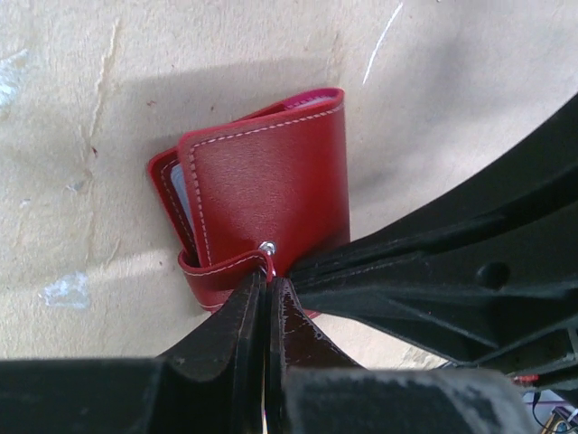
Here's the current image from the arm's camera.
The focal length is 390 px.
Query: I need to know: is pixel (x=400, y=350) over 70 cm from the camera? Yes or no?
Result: no
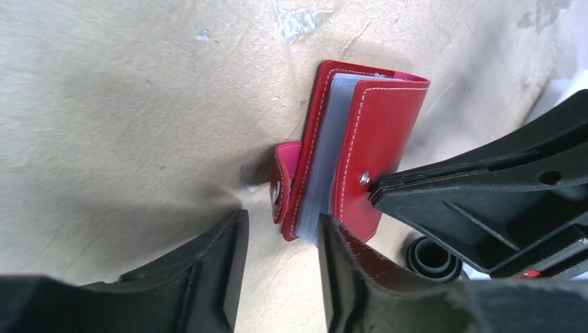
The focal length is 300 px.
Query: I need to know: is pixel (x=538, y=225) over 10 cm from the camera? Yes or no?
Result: yes
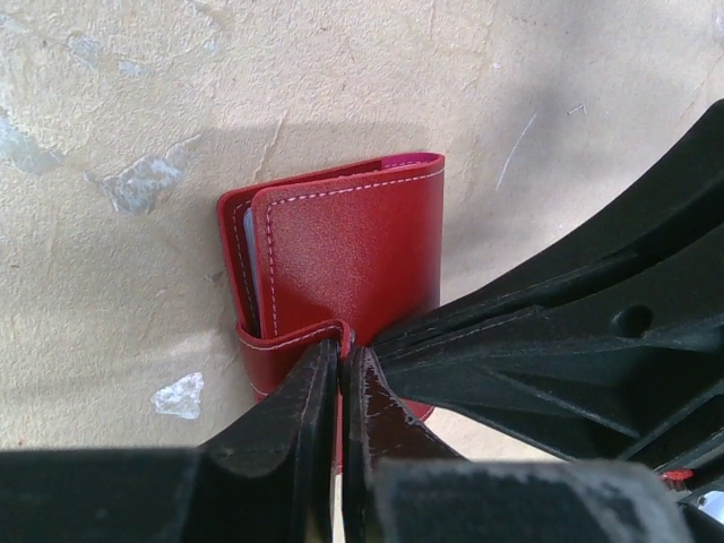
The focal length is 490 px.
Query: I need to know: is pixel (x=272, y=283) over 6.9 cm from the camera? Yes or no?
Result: yes
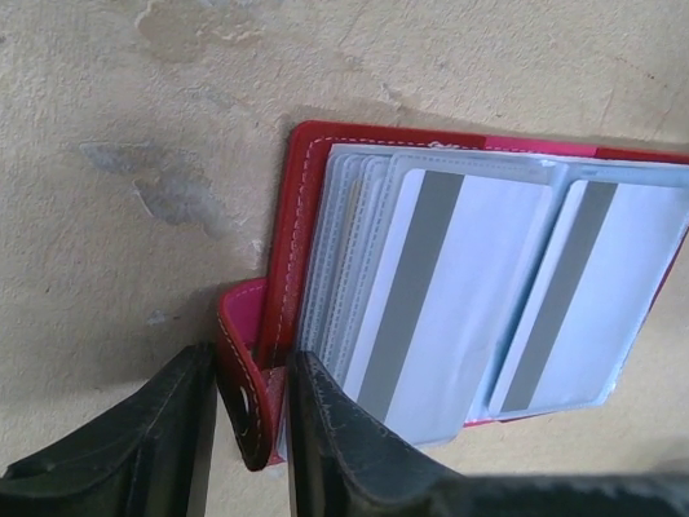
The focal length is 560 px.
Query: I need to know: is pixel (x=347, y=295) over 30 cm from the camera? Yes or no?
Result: no
